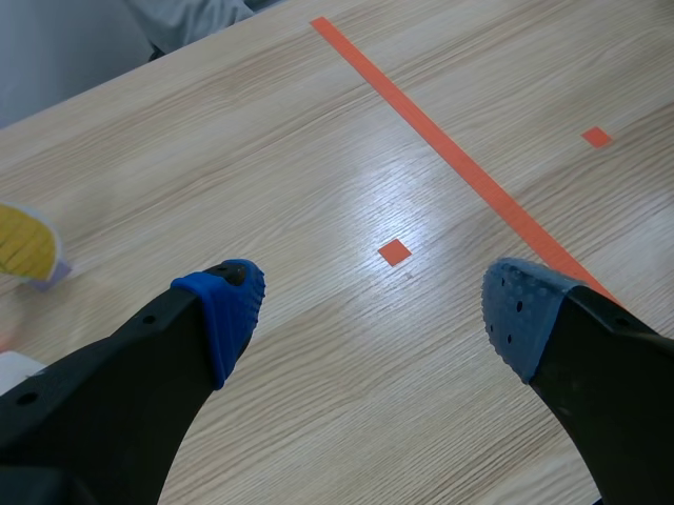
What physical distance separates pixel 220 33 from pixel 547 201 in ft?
1.428

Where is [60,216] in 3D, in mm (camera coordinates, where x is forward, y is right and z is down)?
(402, -275, -45)

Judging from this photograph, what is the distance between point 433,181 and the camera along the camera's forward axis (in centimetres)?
36.8

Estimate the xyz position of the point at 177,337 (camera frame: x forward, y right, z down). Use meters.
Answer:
(0.088, -0.035, 0.016)

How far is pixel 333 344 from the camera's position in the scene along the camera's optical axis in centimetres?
30.8

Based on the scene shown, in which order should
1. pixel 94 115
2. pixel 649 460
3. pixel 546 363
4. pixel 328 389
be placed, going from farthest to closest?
pixel 94 115, pixel 328 389, pixel 546 363, pixel 649 460

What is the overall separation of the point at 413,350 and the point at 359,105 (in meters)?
0.260

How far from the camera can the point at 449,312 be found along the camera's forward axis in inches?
12.16

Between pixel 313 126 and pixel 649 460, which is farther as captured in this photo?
pixel 313 126

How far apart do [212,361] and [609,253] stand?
0.322m

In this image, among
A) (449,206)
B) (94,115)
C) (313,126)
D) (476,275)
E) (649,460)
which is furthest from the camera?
(94,115)

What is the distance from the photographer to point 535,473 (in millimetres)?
254

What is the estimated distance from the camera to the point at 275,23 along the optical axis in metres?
0.510

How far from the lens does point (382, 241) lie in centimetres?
34.5

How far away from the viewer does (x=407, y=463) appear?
265 mm

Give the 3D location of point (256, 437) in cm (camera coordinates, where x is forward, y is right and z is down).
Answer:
(28.3, -5.8, 12.1)

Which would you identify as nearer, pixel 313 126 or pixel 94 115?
pixel 313 126

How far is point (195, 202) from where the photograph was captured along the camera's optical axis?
0.389m

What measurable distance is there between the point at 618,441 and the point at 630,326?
2.3 centimetres

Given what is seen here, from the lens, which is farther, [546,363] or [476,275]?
[476,275]

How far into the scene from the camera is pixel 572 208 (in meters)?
0.339

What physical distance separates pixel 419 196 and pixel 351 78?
0.174 m

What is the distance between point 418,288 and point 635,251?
0.553ft
